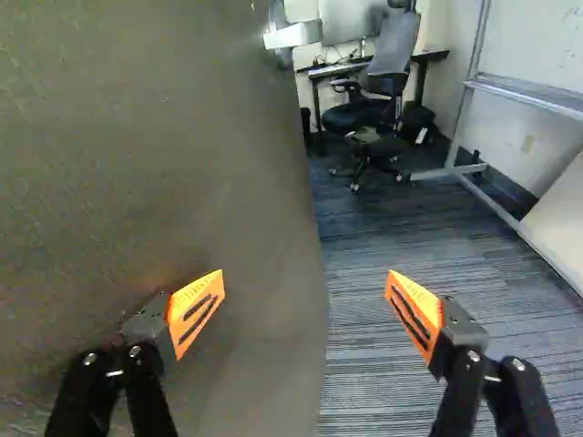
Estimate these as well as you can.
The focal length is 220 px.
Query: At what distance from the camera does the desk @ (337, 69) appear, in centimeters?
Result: 194 cm
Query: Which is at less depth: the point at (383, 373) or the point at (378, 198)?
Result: The point at (383, 373)
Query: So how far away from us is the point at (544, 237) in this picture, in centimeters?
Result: 104 cm
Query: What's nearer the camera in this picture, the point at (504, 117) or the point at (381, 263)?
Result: The point at (381, 263)
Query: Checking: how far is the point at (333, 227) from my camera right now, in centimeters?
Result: 149 cm
